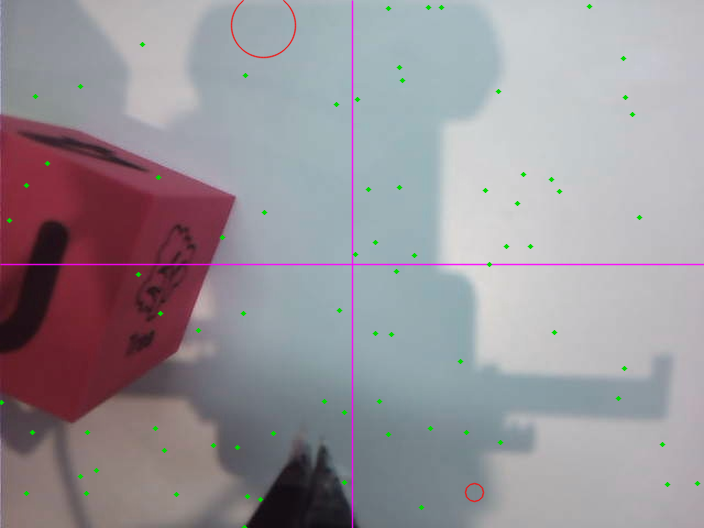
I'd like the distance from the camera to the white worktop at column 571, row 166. roughly 5.3 inches
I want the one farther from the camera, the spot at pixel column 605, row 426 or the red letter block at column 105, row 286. the spot at pixel column 605, row 426
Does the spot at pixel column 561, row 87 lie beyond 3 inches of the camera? yes
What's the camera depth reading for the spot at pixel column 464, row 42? roughly 5.3 inches
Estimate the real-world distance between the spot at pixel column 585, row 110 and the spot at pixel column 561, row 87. roughly 0.4 inches
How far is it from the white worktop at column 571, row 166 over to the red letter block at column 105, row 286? roughly 4.6 inches
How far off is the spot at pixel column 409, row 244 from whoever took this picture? roughly 5.6 inches
